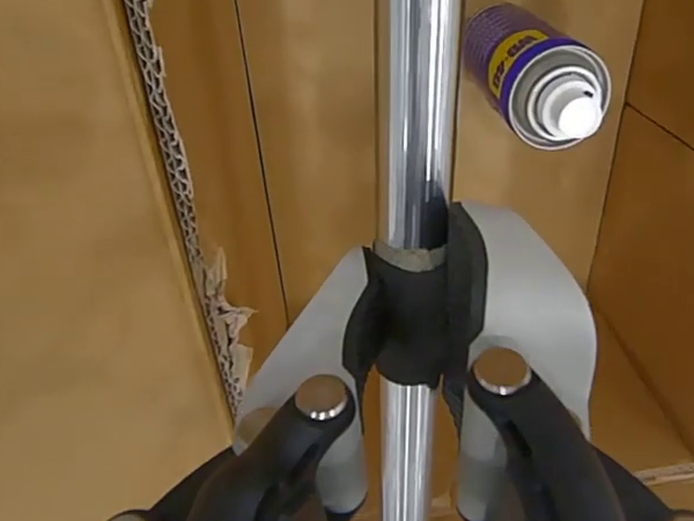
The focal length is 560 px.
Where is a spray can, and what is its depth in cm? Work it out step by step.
Location: (546, 82)
Endpoints: (498, 110), (570, 37)
Span in the image = √((570 − 498)² + (110 − 37)²) = 103 px
Physical span ≈ 4.2 cm
Distance = focal length × physical span / span in the image = 560 × 4.2 / 103 = 22.8 cm
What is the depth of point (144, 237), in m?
0.164
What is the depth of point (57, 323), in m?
0.151
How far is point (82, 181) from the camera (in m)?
0.145
